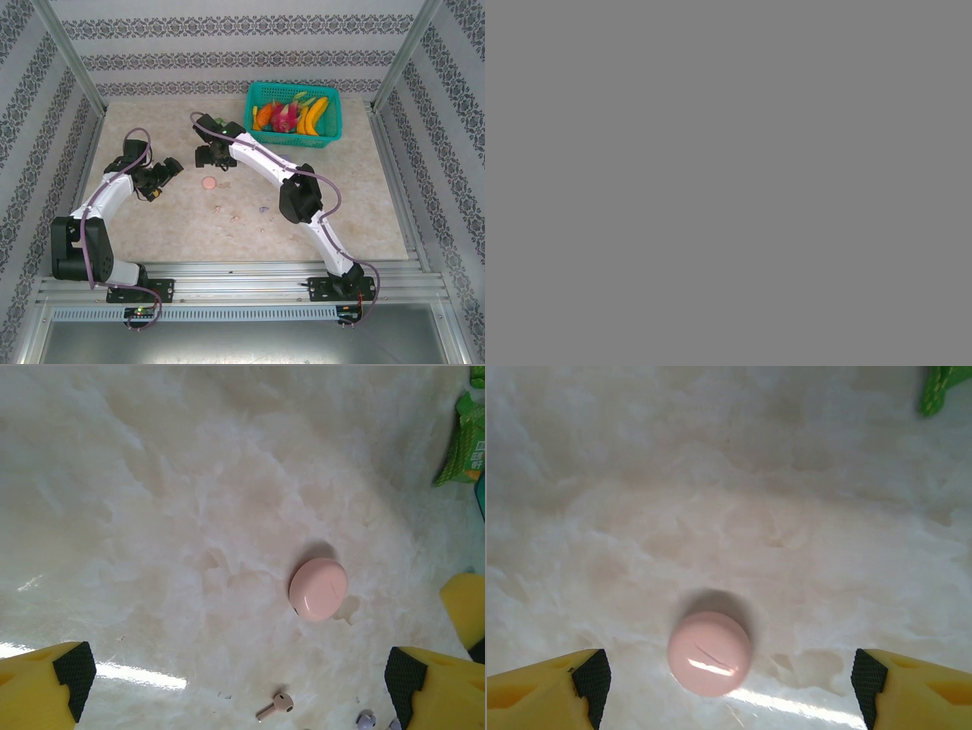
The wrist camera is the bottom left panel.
(1) Determine the lateral and vertical displacement of the end effector required to align it with the crumpled green wrapper at 462,438 in the tool frame. (Unit: mm)
Solution: Right by 210 mm; up by 45 mm
(2) what's the forward distance to the crumpled green wrapper at 462,438 from the fingertips along the gripper's pointing direction
(Unit: mm)
Solution: 228 mm
